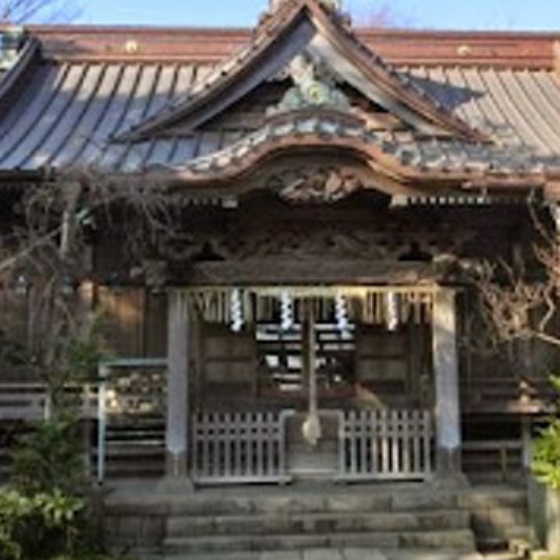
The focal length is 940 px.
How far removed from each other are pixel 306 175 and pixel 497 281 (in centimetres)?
339

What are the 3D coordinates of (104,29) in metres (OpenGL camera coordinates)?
(-3.30, 4.73, -17.73)

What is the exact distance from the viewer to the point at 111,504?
1110 centimetres

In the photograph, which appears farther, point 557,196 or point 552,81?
point 552,81

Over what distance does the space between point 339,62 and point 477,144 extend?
2515 mm

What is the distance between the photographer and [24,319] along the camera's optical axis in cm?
1290

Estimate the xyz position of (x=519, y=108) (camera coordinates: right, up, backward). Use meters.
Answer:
(4.17, 2.99, -16.13)

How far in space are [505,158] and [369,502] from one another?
5397 mm

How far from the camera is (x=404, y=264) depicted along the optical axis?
1268cm

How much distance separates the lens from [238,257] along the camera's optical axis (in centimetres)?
1288

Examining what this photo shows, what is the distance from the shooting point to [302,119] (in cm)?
1201

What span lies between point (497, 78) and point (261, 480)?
9.26 meters

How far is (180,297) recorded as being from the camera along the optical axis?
493 inches

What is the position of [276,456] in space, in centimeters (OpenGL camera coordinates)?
(-4, -231, -1248)

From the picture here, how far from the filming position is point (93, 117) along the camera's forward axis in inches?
616

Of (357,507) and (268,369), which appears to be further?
(268,369)

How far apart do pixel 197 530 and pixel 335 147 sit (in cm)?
490

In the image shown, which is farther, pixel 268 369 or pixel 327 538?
pixel 268 369

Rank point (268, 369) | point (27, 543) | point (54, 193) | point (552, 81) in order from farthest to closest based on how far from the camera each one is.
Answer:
point (552, 81)
point (268, 369)
point (54, 193)
point (27, 543)

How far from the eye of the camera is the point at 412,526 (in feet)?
35.5

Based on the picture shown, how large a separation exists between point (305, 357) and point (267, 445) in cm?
171

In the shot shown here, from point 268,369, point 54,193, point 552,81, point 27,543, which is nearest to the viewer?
point 27,543

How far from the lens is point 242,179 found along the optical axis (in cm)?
1186
